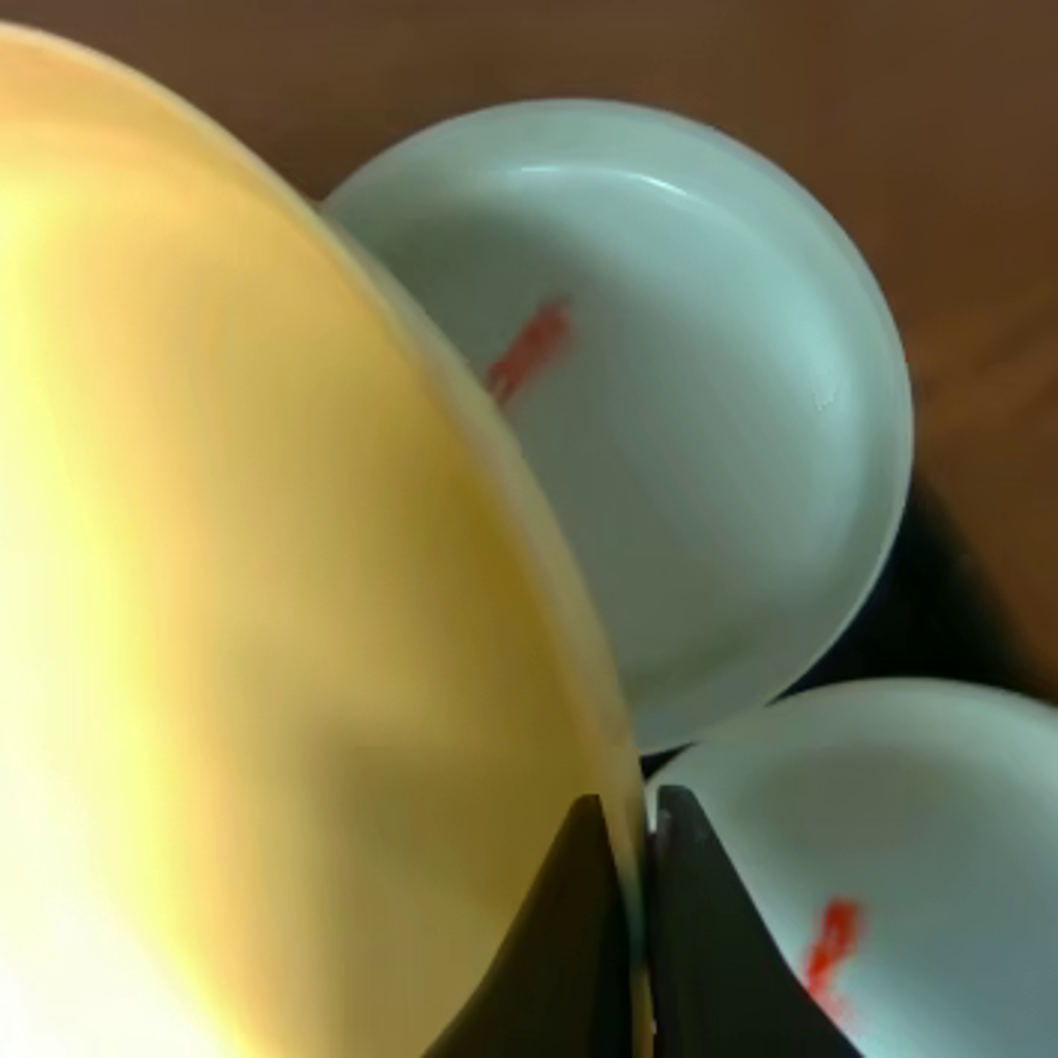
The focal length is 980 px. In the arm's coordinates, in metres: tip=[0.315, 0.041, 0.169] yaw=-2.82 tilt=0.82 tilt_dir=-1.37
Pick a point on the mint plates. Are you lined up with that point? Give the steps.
Mint plates: pixel (678, 403)
Going straight down, the gripper lands at: (524, 891)
Gap right in the picture: about 0.040 m
Gap up in the picture: about 0.139 m
Picture right, in the arm's axes = (cos(yaw), sin(yaw)) = (cos(-2.82), sin(-2.82)) = (-0.949, -0.316)
Picture up, in the arm's axes = (-sin(yaw), cos(yaw)) = (0.316, -0.949)
Move = gap right * picture right + gap up * picture up = 0.040 * (-0.949, -0.316) + 0.139 * (0.316, -0.949) = (0.006, -0.145) m
New position = tip + move = (0.315, 0.041) + (0.006, -0.145) = (0.321, -0.104) m
Length of the move = sqrt(0.006^2 + (-0.145)^2) = 0.145 m
Lined up (within 0.02 m)? 0.145 >= 0.02, so no
